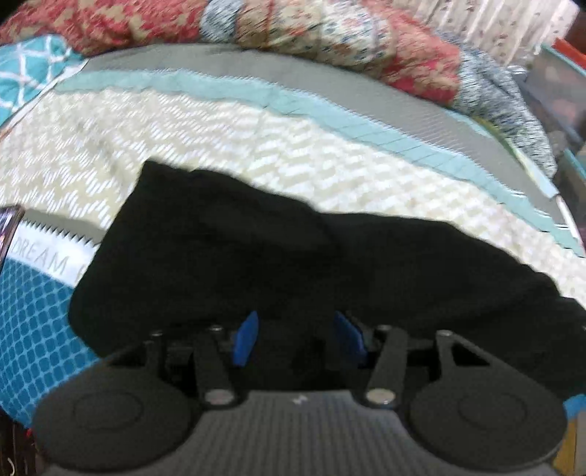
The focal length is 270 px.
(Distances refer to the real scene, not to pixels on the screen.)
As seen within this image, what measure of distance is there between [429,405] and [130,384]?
0.247 feet

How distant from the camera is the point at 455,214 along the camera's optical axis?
33.3 centimetres

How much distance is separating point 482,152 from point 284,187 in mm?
510

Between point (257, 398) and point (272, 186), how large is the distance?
9.09 inches

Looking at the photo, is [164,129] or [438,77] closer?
[164,129]

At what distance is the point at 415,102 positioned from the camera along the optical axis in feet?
1.730

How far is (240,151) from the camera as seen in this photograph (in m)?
0.282

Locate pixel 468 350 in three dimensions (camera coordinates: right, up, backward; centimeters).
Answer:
(5.8, -3.3, -7.7)

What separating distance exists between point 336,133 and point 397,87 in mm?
340

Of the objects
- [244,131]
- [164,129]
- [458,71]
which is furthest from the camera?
[458,71]

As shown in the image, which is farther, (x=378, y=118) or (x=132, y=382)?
(x=378, y=118)

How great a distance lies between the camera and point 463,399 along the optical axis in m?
0.052

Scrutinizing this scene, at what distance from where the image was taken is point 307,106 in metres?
0.378

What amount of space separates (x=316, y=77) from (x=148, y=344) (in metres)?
0.527

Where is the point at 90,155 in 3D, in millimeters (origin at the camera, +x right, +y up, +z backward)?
(-231, 108, -221)

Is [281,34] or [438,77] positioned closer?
[281,34]

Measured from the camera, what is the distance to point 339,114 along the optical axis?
0.393 meters

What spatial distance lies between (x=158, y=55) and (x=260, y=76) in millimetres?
227

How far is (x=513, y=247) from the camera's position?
0.331 m

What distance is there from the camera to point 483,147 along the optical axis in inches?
20.19

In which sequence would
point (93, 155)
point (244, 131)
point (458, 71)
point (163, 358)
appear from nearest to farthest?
1. point (163, 358)
2. point (93, 155)
3. point (244, 131)
4. point (458, 71)

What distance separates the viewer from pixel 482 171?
0.432 m

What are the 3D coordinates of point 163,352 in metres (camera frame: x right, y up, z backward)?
(-0.045, -0.033, -0.079)
